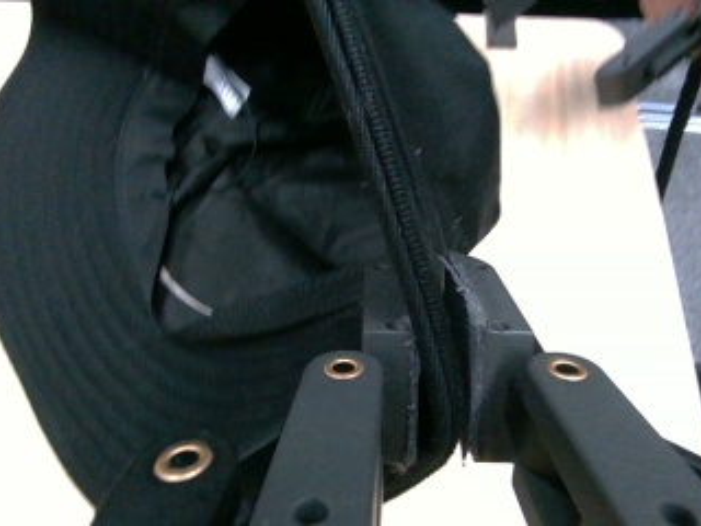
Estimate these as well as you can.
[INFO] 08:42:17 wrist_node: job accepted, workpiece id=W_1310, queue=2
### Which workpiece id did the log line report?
The workpiece id is W_1310.

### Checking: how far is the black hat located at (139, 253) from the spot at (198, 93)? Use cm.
10.2

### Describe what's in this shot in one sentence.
A robot gripper is pinching the edge of a dark fabric hat over a pale tabletop.

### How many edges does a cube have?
A cube has 12 edges.

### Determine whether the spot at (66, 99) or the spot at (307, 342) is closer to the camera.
spot at (307, 342)

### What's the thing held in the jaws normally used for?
It's worn on the head, usually to keep the sun off.

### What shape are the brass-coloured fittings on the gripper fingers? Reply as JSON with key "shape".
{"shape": "ring"}

